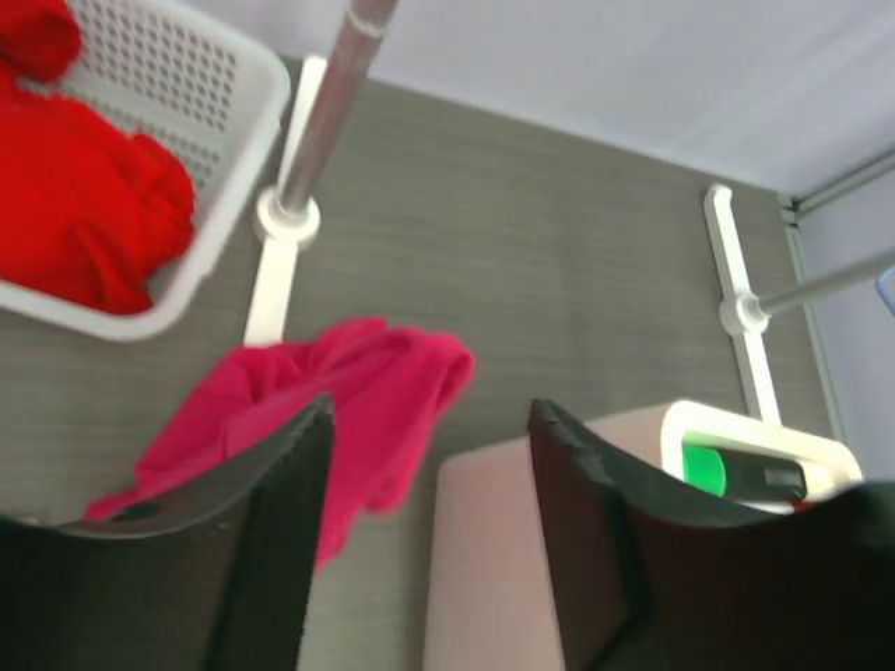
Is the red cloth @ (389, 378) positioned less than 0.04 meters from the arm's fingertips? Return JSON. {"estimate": false}
